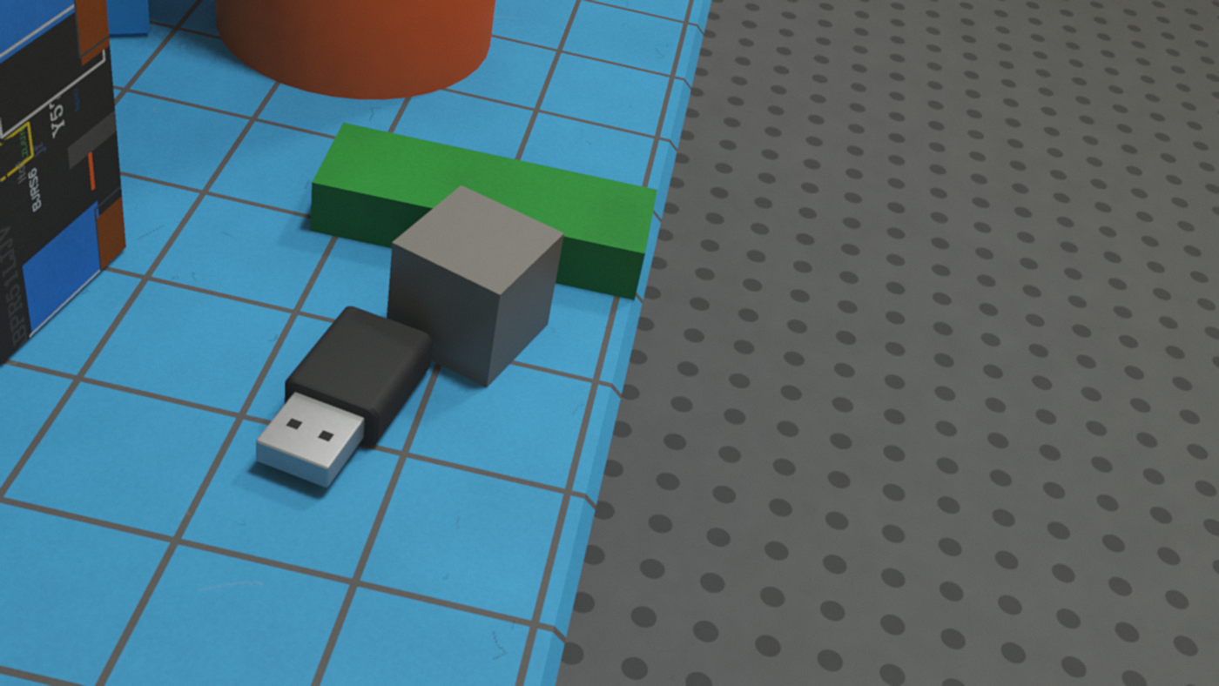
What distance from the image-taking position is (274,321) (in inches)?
9.38

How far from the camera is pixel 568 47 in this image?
12.65 inches

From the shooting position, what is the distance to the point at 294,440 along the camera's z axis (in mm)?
210

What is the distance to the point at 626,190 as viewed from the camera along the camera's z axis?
264 mm

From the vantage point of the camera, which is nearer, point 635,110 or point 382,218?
point 382,218

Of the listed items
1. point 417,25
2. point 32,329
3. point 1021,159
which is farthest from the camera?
point 1021,159

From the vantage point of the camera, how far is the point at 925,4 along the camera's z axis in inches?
88.72

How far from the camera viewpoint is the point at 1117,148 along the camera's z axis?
201.2cm

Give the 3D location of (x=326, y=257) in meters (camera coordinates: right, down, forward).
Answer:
(-0.051, -0.015, 0.253)

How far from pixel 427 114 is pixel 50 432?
11.0 cm

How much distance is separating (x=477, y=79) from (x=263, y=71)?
0.148ft

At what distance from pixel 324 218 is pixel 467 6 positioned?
6.3 cm

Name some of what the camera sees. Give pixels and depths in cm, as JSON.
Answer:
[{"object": "plug", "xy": [344, 394], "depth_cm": 21.6}]

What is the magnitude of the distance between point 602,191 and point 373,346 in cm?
6.0

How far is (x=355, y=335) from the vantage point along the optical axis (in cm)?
22.6

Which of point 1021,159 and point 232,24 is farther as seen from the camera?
point 1021,159

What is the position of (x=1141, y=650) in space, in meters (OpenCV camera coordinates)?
(0.497, 0.288, 1.320)

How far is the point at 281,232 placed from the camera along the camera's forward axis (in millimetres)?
256
